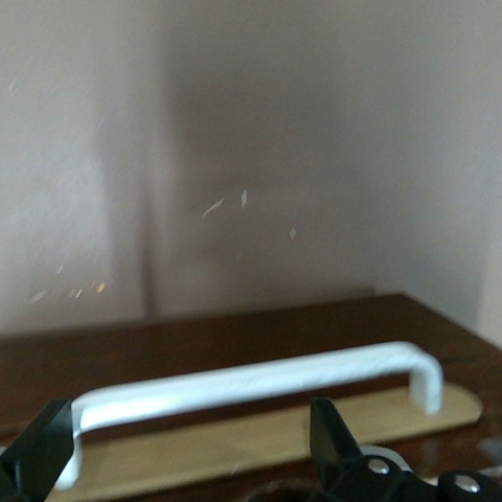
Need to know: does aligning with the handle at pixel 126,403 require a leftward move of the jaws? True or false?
true
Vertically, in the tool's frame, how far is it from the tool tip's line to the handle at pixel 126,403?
4 millimeters up
